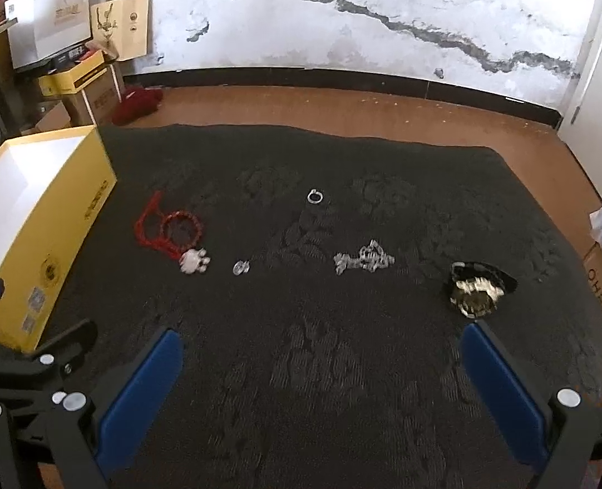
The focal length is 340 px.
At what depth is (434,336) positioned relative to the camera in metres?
0.32

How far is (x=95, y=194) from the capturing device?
16.64 inches

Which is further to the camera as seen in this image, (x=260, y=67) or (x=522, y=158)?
(x=260, y=67)

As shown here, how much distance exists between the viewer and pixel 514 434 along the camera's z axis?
66mm

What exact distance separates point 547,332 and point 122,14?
1.87m

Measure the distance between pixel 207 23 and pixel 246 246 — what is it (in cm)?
149.8

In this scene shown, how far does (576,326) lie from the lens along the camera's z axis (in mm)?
310

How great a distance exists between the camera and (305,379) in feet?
0.98

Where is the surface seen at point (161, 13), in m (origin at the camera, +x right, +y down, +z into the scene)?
(-0.724, -1.144, 1.314)

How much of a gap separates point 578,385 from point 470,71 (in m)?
1.58

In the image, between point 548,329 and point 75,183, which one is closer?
point 548,329

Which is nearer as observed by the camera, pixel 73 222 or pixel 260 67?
pixel 73 222

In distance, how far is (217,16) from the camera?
52.53 inches

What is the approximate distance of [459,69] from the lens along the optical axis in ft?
4.48

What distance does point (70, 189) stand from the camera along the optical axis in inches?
14.34

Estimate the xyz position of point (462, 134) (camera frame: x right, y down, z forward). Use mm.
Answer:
(713, -490, 1340)

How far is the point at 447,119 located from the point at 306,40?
0.77m

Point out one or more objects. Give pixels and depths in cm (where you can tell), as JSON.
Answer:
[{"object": "dark mat", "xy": [321, 397], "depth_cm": 28.8}, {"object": "white paw charm", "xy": [193, 261], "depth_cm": 38.2}, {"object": "silver ring", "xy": [314, 197]}, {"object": "silver chain", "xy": [364, 259]}]
